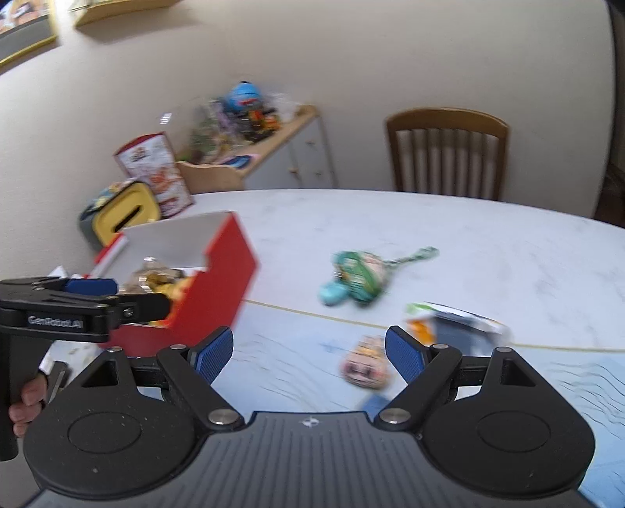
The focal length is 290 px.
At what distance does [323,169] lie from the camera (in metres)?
1.179

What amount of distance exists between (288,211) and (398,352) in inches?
19.35

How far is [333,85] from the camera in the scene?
0.988 meters

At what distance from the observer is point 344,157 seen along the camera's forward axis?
1200mm

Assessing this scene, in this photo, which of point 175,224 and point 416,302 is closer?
point 416,302

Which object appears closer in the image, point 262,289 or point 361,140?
point 262,289

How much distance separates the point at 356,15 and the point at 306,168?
0.628 meters

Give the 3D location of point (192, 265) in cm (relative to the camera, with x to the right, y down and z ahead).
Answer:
(-21.3, 0.8, 50.3)

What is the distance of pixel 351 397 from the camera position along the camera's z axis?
10.87 inches

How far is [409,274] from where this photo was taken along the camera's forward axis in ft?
1.249

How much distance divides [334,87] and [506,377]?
1161 mm

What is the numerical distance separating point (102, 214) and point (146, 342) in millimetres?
407

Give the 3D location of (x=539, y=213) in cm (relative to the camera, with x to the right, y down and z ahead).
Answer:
(40.7, -8.4, 39.5)

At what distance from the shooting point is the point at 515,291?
1.019ft

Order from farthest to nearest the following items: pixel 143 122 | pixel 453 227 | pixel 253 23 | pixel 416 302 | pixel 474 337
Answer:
pixel 253 23 → pixel 143 122 → pixel 453 227 → pixel 416 302 → pixel 474 337

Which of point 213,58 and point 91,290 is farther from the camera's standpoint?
point 213,58

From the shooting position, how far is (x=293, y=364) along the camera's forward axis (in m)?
0.323

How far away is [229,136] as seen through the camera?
0.951 m

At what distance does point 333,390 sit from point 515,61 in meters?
1.123

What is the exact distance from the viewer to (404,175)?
103.4 cm

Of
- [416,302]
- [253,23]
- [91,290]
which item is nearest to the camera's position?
[91,290]

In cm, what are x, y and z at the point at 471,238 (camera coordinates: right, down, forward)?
(24.9, -3.5, 40.0)

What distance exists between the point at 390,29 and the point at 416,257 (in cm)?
88.5
